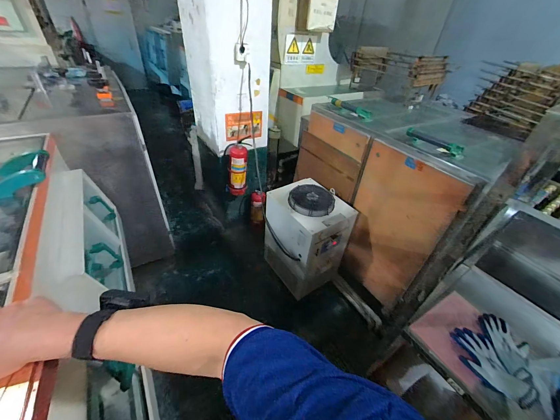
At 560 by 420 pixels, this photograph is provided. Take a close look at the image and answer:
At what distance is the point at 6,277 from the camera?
21.26 inches

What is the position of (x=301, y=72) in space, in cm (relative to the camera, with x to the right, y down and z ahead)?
(19.0, -120.9, 212.5)

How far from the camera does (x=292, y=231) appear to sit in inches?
58.27

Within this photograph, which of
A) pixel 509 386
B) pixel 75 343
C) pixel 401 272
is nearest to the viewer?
pixel 75 343

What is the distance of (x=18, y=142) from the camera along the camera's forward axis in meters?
1.107

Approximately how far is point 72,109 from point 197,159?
0.962m

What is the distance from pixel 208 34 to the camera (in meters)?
1.385

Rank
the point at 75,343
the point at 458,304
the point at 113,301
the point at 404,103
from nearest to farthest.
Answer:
the point at 75,343 < the point at 113,301 < the point at 458,304 < the point at 404,103

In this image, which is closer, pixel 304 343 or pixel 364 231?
pixel 304 343

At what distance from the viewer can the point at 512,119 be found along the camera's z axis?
6.277 feet

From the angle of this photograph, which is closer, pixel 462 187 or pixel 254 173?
pixel 462 187

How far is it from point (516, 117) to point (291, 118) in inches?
68.33

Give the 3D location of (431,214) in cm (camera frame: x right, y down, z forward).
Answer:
(79.2, 2.2, 126.2)

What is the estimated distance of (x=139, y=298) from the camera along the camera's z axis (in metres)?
0.396

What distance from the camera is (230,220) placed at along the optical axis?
7.816 ft

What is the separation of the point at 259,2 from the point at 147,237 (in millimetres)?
1721

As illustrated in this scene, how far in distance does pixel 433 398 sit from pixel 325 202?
1.273 meters

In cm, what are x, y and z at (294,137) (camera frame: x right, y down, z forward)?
(12.7, -63.9, 213.8)

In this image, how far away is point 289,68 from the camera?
2.051 m

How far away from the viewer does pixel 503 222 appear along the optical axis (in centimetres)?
84.3

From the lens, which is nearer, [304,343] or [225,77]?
[304,343]

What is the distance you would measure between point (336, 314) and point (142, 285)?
4.871 feet

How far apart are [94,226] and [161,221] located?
0.804 m
